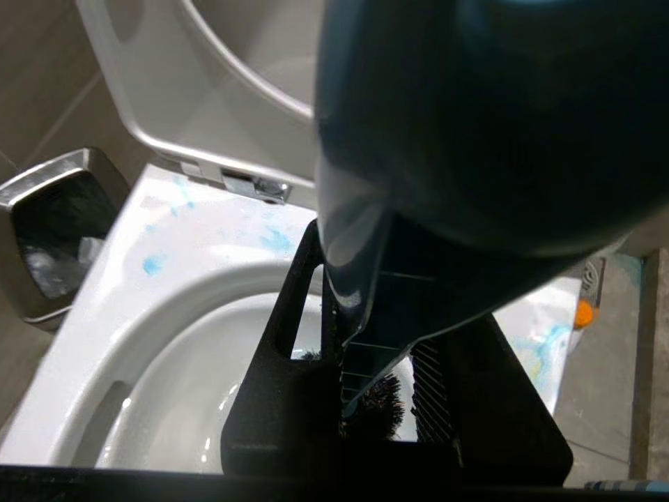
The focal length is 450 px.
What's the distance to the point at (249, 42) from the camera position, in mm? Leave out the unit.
290

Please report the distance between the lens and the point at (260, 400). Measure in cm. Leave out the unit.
7.4

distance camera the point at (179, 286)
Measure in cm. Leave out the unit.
38.1

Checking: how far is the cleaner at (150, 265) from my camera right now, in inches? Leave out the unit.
15.3

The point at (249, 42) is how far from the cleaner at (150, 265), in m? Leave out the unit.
0.207

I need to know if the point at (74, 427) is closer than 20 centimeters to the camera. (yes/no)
No.

